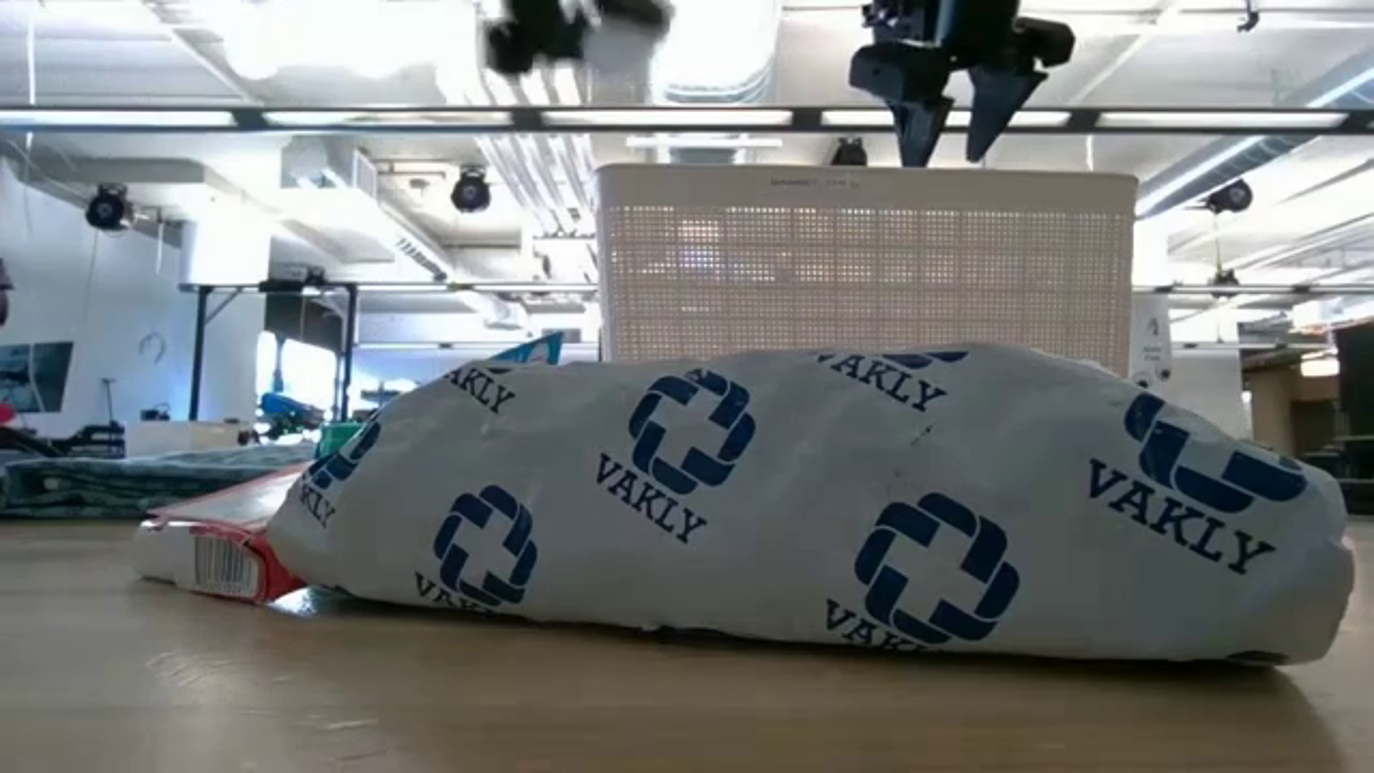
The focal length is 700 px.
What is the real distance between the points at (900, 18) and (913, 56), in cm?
9.0
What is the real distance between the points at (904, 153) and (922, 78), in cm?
8.7
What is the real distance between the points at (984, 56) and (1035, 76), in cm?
5.9
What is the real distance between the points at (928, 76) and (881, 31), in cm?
11.1
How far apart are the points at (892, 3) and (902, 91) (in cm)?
9.8
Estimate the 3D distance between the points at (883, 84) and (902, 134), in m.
0.06
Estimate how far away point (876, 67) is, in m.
0.47
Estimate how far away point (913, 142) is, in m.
0.52
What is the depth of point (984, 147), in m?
0.57
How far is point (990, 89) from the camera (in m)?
0.55
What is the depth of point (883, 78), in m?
0.47
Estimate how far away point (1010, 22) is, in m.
0.48
